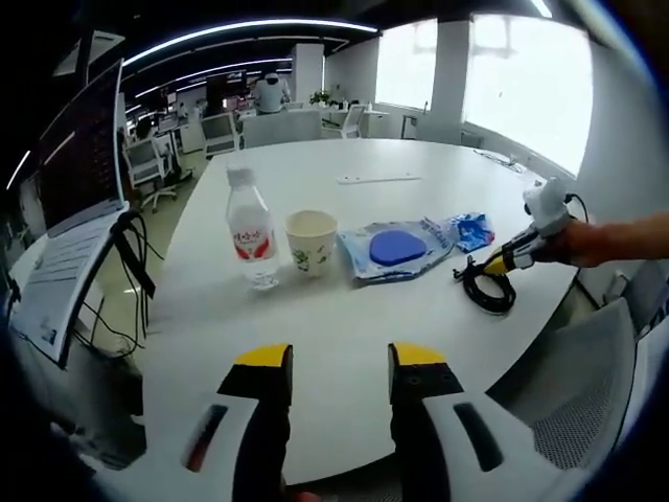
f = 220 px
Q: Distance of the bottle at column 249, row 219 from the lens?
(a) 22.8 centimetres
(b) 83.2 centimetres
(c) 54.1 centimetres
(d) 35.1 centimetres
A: (a)
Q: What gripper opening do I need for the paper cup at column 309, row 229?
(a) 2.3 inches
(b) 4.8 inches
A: (a)
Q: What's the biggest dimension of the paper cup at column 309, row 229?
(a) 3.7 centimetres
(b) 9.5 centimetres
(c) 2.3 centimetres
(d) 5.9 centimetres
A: (b)
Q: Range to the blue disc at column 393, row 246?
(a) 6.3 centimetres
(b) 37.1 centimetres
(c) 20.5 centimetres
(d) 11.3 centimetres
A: (b)
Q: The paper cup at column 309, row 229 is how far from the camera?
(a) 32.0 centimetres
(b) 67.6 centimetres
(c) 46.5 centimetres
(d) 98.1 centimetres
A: (a)
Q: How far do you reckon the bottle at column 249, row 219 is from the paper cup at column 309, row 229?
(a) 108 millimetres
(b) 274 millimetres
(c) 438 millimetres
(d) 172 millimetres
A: (a)
